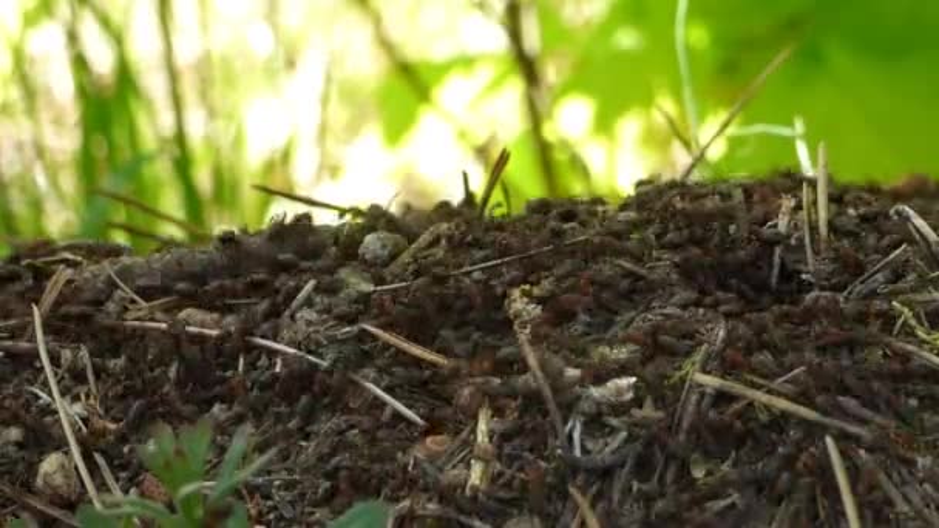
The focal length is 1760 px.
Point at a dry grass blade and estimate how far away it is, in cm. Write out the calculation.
Pixel: (64, 411)
Edges: (33, 304), (96, 507)
Size in the image = sqrt((96 - 33)^2 + (507 - 304)^2) = 213 px
True size ≈ 5.5 cm
Depth = focal length * true size / size in the image = 1760 * 5.5 / 213 = 45.4 cm
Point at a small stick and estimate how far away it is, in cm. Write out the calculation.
Pixel: (288, 352)
Edges: (124, 321), (423, 420)
Size in the image = sqrt((423 - 124)^2 + (420 - 321)^2) = 315 px
True size ≈ 8.5 cm
Depth = focal length * true size / size in the image = 1760 * 8.5 / 315 = 47.5 cm
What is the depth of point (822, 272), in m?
0.489
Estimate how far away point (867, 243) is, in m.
0.504
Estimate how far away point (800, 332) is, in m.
0.461
